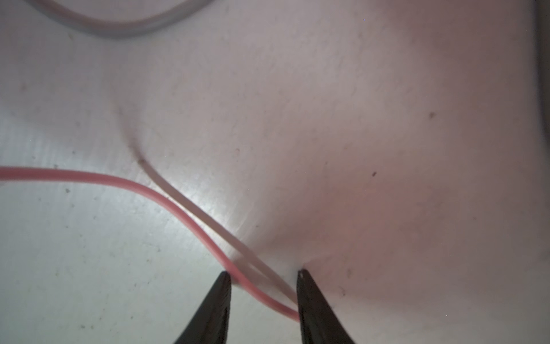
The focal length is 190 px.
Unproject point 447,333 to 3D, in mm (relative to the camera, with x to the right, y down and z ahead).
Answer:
(94, 78, 98)

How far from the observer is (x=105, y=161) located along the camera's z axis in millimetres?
89

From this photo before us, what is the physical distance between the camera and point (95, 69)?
0.259 ft

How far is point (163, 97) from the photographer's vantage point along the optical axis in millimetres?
80

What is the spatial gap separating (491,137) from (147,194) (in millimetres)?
145

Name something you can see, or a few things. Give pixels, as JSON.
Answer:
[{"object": "loose pink cable", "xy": [119, 180]}]

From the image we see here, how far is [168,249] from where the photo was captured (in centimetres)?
9.9

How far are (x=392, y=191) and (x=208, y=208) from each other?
0.269ft

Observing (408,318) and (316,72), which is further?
(408,318)

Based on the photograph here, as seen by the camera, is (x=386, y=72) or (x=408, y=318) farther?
(x=408, y=318)

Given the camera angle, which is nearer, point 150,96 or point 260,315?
point 150,96

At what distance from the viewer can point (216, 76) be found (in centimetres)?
7.6

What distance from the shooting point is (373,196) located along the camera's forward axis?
0.083 m

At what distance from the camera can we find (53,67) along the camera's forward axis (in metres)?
0.080

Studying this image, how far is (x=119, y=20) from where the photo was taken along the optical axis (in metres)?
0.074

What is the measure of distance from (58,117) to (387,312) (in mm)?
179

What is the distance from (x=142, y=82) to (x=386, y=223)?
0.389ft

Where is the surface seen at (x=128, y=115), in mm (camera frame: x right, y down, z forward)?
(-58, -22, 83)
